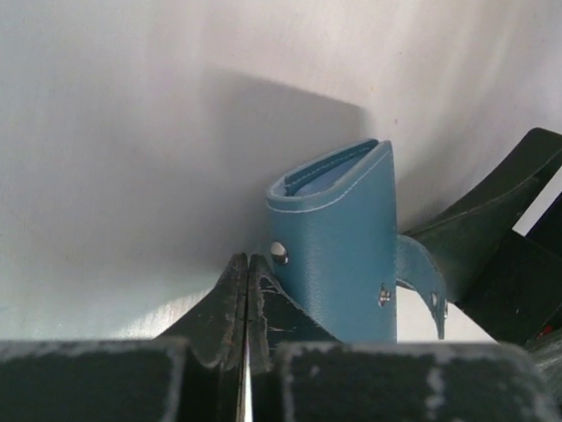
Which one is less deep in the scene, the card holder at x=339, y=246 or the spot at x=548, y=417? The spot at x=548, y=417 is nearer.
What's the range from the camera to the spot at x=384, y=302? 15.7cm.
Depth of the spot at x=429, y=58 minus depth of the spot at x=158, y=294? About 5.4cm further away.
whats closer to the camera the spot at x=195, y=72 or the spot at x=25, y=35 The spot at x=25, y=35 is in front.
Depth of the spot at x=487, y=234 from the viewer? About 21.5cm.
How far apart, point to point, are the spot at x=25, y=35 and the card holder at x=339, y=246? Roughly 9.5cm.
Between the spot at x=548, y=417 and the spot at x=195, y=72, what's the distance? About 11.0cm.
